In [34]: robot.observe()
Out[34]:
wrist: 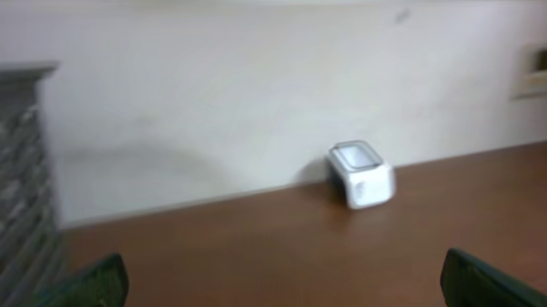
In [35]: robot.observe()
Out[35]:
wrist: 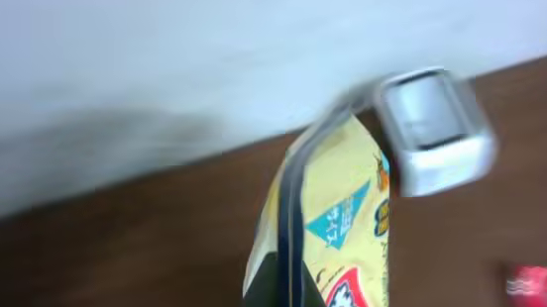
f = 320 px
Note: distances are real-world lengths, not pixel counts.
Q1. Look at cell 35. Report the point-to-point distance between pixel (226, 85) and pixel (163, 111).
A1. roughly 0.083 m

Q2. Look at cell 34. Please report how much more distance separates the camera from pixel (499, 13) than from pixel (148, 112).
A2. roughly 0.117 m

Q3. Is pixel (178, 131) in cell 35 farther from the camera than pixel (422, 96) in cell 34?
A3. nope

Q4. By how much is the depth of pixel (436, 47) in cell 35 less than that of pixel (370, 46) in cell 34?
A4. 0.251 m

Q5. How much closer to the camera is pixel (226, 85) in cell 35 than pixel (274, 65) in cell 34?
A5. 0.228 m

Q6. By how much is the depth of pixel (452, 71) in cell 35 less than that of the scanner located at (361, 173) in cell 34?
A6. 0.128 m

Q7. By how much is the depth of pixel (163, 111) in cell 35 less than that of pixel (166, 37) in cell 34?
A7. 0.155 m

